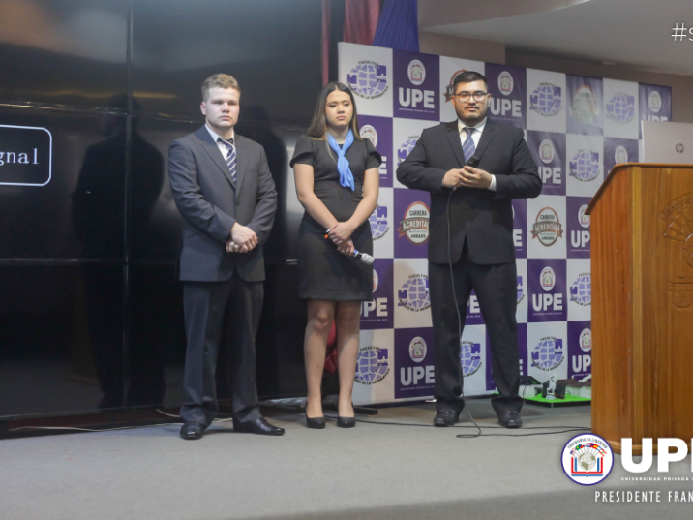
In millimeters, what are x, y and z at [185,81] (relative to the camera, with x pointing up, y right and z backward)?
(941, -852, -3909)

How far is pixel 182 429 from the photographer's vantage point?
3.37 meters

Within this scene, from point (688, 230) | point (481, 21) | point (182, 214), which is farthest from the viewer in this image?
point (481, 21)

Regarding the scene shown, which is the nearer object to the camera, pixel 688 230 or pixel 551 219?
pixel 688 230

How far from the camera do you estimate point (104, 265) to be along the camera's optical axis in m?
3.70

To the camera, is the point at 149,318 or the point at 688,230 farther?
the point at 149,318

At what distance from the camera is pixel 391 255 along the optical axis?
449 centimetres

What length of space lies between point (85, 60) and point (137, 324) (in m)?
1.34

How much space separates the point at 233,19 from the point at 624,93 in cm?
297

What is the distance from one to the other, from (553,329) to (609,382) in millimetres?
2182

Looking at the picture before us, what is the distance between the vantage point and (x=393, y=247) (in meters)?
4.50

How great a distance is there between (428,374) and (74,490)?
254cm

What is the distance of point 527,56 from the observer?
5.67 meters

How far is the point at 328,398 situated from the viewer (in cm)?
430

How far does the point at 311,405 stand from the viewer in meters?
3.63

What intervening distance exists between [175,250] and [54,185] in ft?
2.19

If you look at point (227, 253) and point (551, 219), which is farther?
point (551, 219)

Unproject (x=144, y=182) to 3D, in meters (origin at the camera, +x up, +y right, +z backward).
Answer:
(0.40, -1.04, -3.80)

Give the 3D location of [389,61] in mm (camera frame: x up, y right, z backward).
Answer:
(1212, 263, -4510)

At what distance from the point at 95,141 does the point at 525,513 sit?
8.70 feet

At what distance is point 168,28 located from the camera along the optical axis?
386 cm

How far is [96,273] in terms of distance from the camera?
12.1 ft

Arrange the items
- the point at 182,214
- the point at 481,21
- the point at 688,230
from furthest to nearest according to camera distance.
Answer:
the point at 481,21 → the point at 182,214 → the point at 688,230
